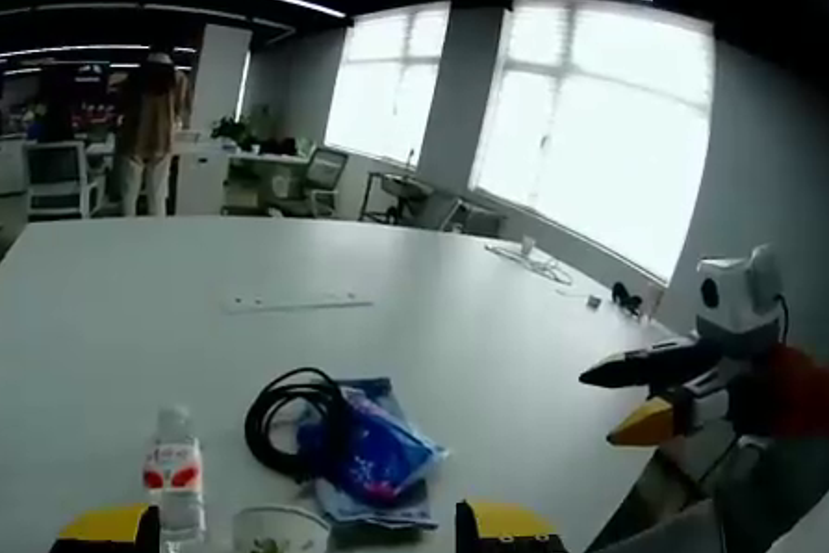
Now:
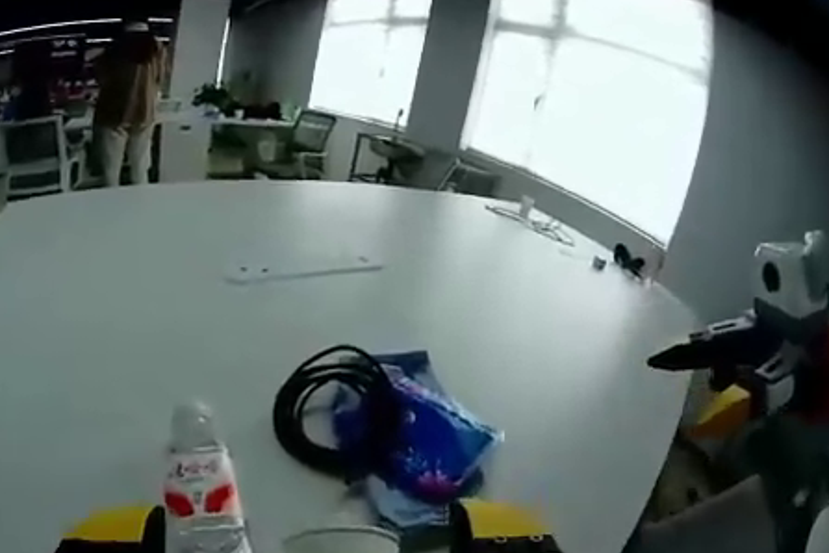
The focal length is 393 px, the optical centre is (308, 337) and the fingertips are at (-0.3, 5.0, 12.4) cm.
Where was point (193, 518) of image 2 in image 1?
[161, 491]
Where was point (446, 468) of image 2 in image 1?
[391, 477]
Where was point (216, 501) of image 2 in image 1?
[181, 479]
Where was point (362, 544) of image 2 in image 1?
[290, 522]
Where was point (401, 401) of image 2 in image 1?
[356, 419]
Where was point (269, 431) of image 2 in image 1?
[241, 437]
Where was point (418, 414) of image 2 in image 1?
[371, 431]
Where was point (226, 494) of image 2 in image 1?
[192, 475]
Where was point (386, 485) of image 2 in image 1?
[334, 488]
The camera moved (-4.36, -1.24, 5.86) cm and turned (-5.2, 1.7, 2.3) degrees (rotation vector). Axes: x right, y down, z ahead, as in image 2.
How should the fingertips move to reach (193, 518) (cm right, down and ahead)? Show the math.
In image 1: (161, 491)
Lens distortion: noticeable, but triangulation still works here
Corrected for the turn = (161, 491) rotated by (5.2, -1.7, -2.3) degrees = (158, 458)
Parallax in y = 458 - 518 = -60 px
Pixels from centre = 458 - 337 = 121 px
Depth = (focal length * move down - pixels from centre * move ahead) / parallax = (393 * (-1.24) - 121 * 5.86) / (-60) = (-487.32 - 709.06) / (-60) = -1196.38 / (-60) = 19.9 cm
Right of the camera ~ -6.5 cm
Down from the camera ~ 10.2 cm
Offset = (right, down, depth) - fingertips = (-6.5, 10.2, 19.9) - (-0.3, 5.0, 12.4) = (-6.2, 5.2, 7.5) cm
Between the fingers? no
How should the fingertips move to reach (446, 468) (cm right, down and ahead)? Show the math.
In image 1: (391, 477)
Lens distortion: too large to triangulate
Depth by eye ~ 29.2 cm
Right of the camera ~ 11.2 cm
Down from the camera ~ 10.6 cm
Offset = (right, down, depth) - fingertips = (11.2, 10.6, 29.2) - (-0.3, 5.0, 12.4) = (11.5, 5.6, 16.8) cm
Between the fingers? no
